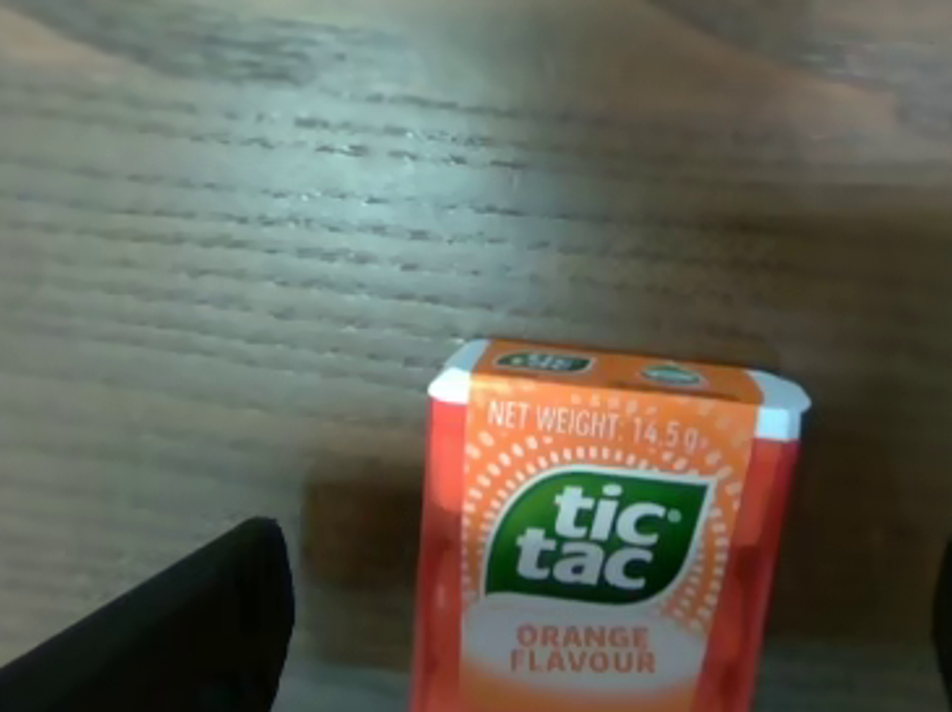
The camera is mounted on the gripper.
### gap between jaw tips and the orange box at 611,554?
12 mm

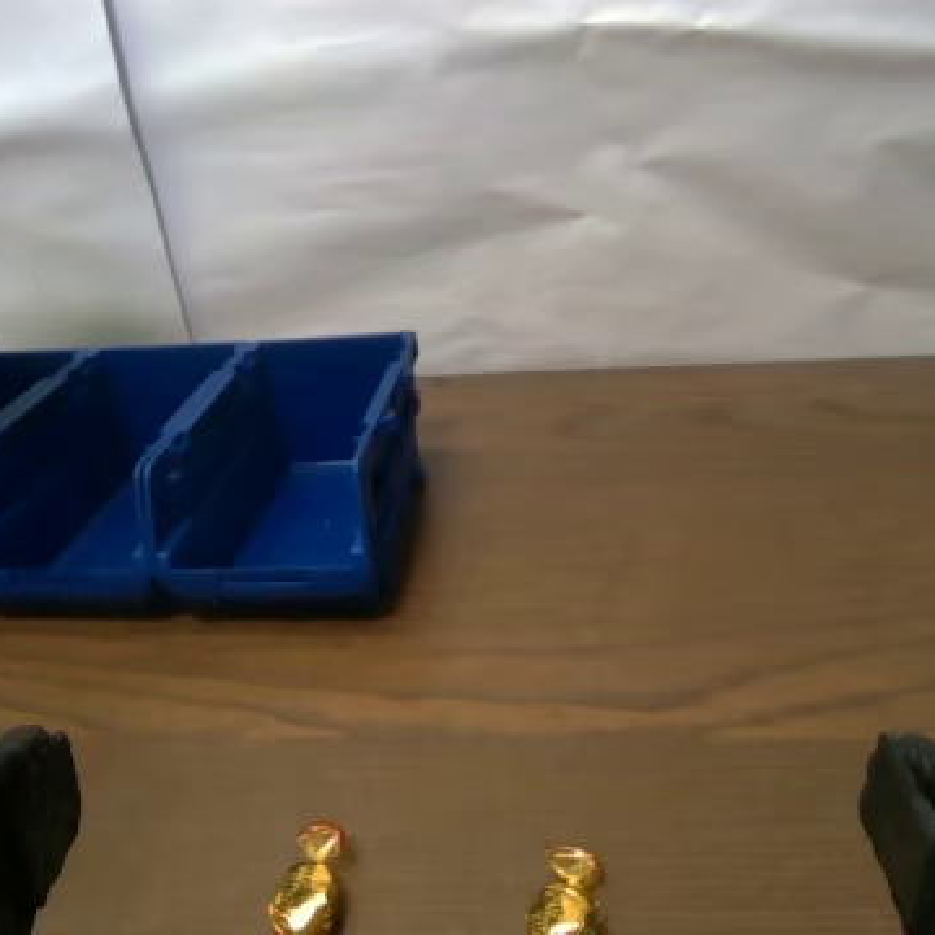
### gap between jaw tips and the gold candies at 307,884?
193 mm

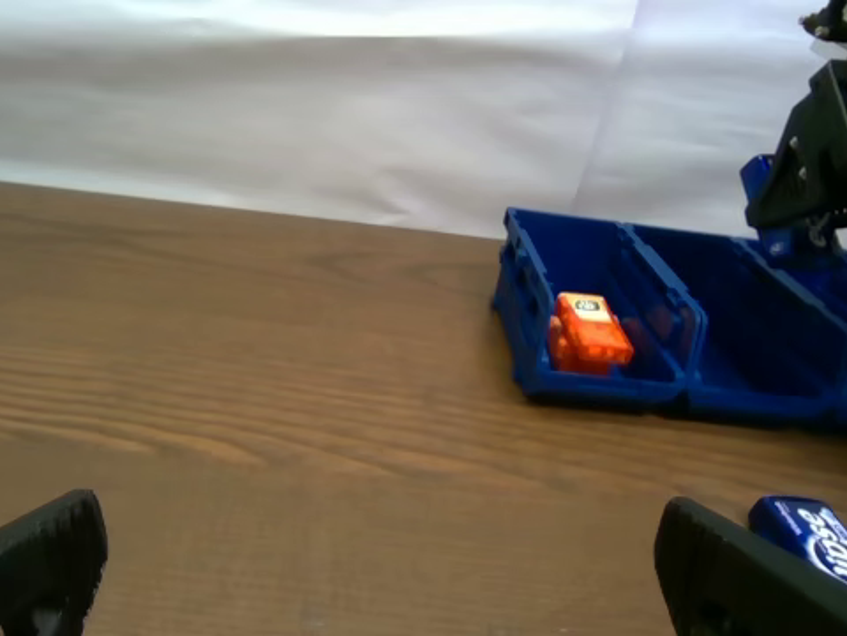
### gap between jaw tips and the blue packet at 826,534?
307 mm

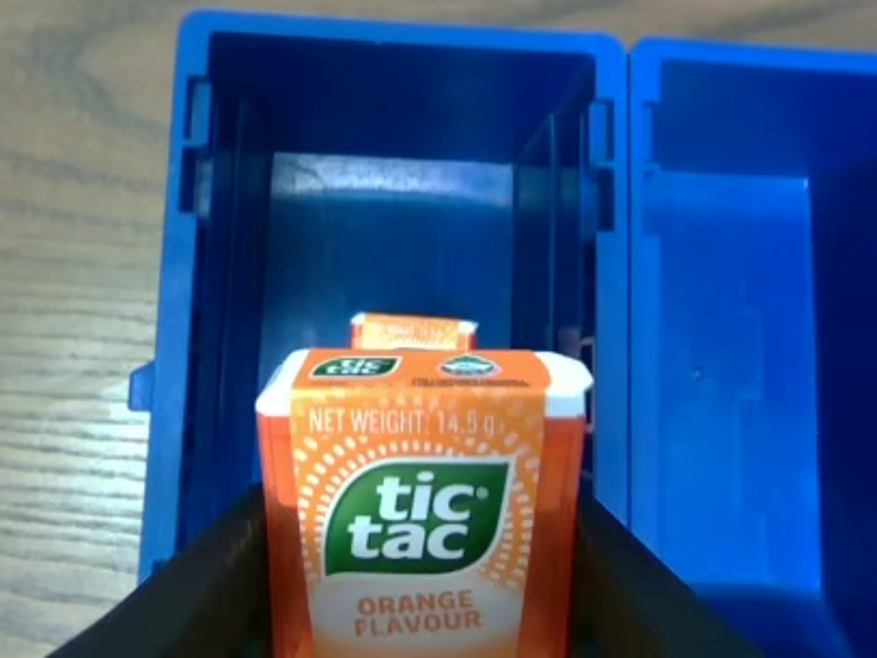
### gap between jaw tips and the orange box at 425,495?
22 mm

